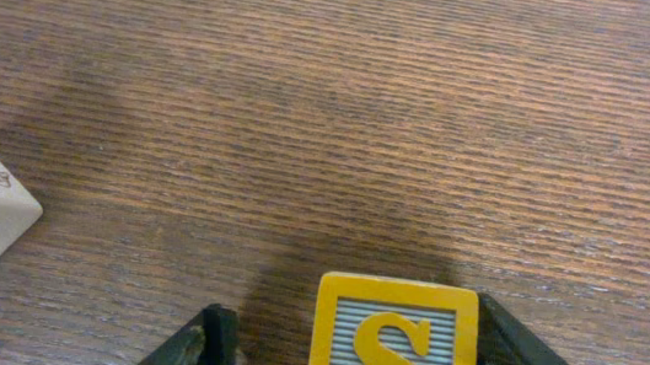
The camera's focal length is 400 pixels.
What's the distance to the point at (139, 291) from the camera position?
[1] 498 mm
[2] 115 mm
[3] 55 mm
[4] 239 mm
[2]
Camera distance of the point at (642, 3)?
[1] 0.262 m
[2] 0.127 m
[2]
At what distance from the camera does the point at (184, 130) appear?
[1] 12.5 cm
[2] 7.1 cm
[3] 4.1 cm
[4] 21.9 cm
[1]
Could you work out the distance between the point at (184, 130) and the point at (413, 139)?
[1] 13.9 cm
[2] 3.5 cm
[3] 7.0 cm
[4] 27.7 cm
[3]
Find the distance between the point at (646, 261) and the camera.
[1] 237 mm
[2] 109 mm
[2]
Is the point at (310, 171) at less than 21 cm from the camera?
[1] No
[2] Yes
[2]
